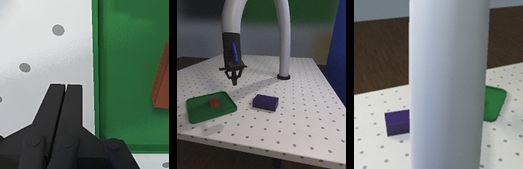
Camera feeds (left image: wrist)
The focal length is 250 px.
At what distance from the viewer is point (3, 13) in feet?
0.643

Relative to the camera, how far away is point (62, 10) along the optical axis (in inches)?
7.50

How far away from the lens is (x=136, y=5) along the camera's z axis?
180 mm

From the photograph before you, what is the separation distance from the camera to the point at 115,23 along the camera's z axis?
19.0cm

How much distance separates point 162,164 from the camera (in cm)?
28.7

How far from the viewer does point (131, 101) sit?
23.4 centimetres

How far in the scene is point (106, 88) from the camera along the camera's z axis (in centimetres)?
22.7

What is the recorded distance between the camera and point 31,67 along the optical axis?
223 millimetres
